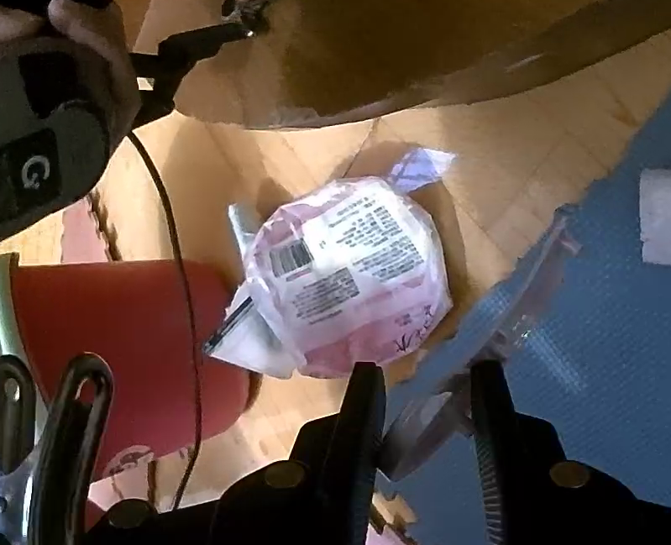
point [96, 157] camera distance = 12.5 cm
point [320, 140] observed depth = 42.2 cm
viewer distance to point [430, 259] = 32.4 cm
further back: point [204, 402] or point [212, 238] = Point [212, 238]
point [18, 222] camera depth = 11.8 cm
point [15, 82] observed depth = 9.7 cm
